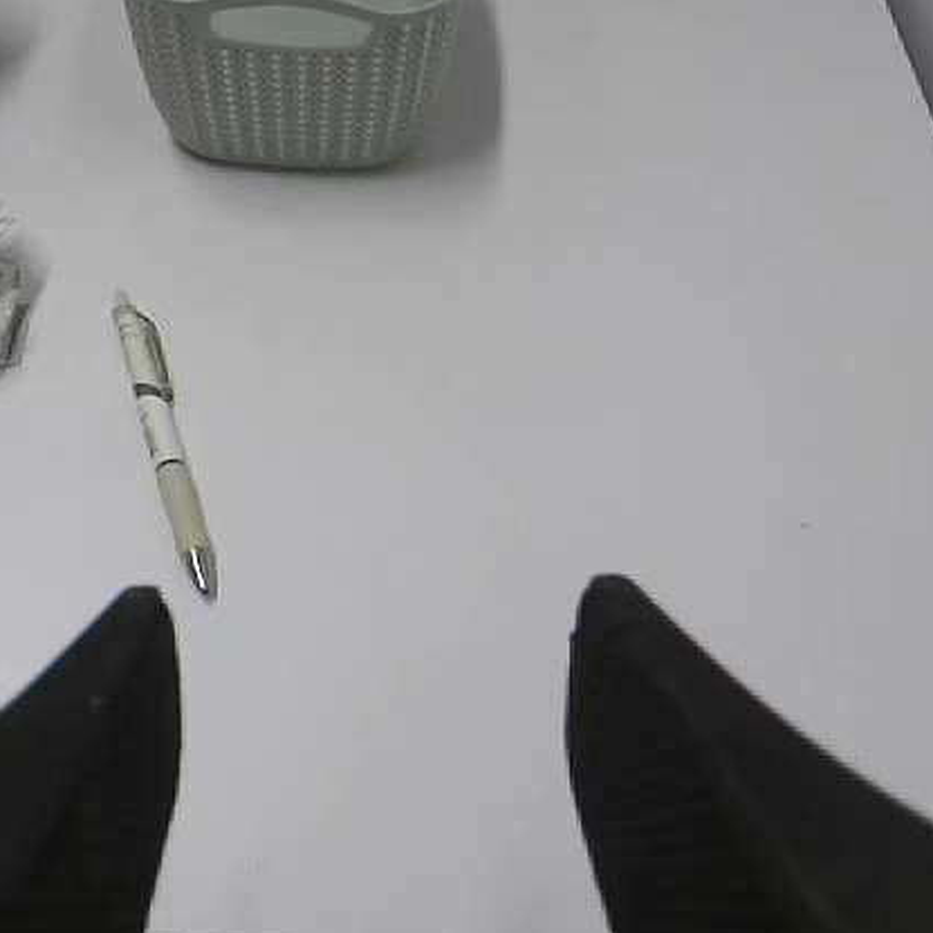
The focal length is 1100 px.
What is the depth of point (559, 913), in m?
0.326
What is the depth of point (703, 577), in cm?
39.7
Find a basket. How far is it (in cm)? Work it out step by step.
Pixel: (301, 54)
Edge pixels: (140, 54), (449, 54)
Size in the image = 449 - 140 = 309 px
Actual size ≈ 13.1 cm
Depth = focal length * actual size / size in the image = 1100 * 13.1 / 309 = 46.6 cm
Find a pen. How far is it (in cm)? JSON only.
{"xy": [146, 362], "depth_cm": 42.9}
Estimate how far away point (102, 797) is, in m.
0.090
